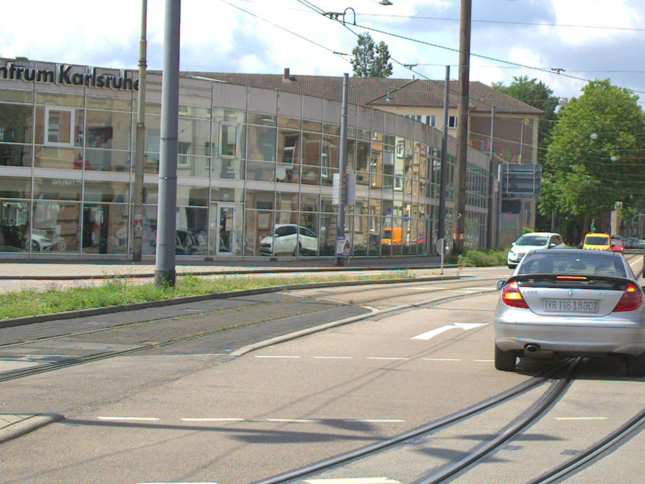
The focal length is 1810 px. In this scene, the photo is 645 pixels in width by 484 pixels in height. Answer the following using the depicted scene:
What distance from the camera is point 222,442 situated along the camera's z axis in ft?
40.6

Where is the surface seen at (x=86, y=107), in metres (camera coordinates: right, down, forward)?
(-9.27, -5.25, 71.18)

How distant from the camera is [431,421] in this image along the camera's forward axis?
14.2m

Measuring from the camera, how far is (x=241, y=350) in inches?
790

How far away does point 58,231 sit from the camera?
6817cm

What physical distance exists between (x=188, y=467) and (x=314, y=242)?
218ft

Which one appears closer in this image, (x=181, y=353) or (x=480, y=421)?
(x=480, y=421)

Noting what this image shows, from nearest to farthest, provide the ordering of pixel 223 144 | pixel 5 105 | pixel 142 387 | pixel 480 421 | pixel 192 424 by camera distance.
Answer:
pixel 192 424 → pixel 480 421 → pixel 142 387 → pixel 5 105 → pixel 223 144

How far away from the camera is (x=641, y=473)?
37.8 ft

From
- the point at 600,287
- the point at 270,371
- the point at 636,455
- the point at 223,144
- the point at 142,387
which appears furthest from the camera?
the point at 223,144

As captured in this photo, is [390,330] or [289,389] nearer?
[289,389]

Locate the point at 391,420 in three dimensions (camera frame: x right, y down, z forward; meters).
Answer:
(0.54, 1.39, 14.15)

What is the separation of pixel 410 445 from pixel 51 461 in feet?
9.08

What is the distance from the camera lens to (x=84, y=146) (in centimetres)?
6706

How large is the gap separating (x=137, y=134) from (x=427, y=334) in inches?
1873

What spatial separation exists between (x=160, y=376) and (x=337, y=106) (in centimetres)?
6300

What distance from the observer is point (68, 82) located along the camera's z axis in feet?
218

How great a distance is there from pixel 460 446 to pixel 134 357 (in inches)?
267

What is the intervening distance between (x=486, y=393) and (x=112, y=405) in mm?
3940

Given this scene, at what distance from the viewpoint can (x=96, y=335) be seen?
2220cm

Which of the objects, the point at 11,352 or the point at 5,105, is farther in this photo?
the point at 5,105

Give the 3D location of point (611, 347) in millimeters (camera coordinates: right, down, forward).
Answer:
(3052, 1107, 19048)

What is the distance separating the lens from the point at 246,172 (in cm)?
7319
